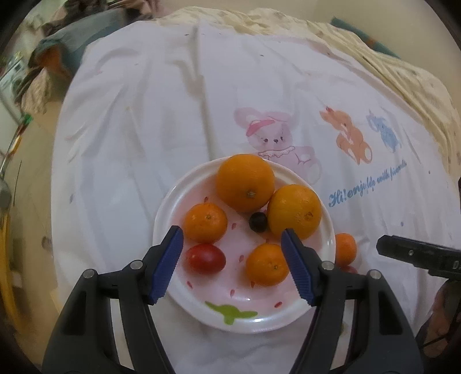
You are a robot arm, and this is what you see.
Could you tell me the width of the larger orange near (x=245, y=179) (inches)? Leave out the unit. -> 2.4
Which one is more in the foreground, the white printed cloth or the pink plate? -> pink plate
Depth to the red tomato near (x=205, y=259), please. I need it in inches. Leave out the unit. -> 6.0
